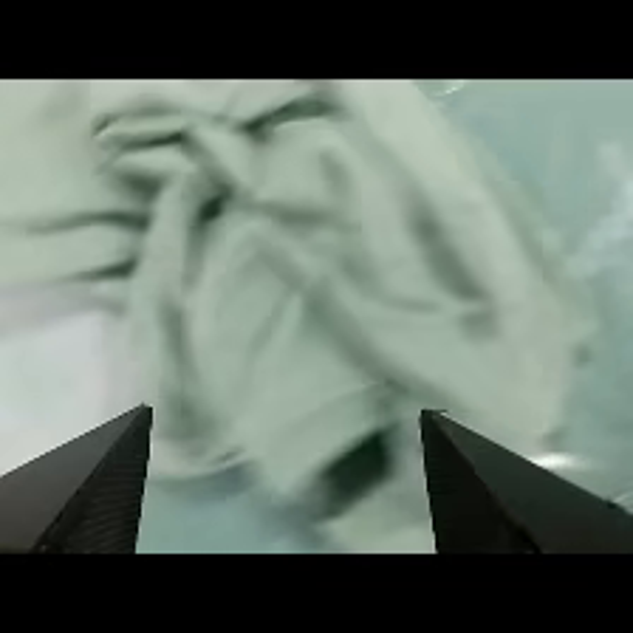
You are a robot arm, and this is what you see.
For this image, is the surface at [326, 433] less than 60cm away from the camera?
Answer:
Yep.
What distance is the surface at [108, 284] from the camera at? Round it. Answer in a sentence.
Answer:
The image puts the surface at [108, 284] at a depth of 37cm.
Find the depth of the surface at [405, 453]. Round it. Answer in a sentence.
Answer:
From the lens, the surface at [405, 453] is about 39cm away.
Give the depth of the surface at [289, 100] relative to the camera. Round it. Answer in a sentence.
Answer:
The distance from the camera to the surface at [289, 100] comes out to 37cm.
is the surface at [399, 216] further away than 49cm from cam
Answer:
Nope.
What's the distance from my viewpoint to the surface at [583, 445]? Round it. Answer in a sentence.
Answer:
From the lens, the surface at [583, 445] is about 39cm away.
What is the depth value of the surface at [586, 382]? Round it. Answer in a sentence.
Answer:
The surface at [586, 382] lies at roughly 39cm from the camera.
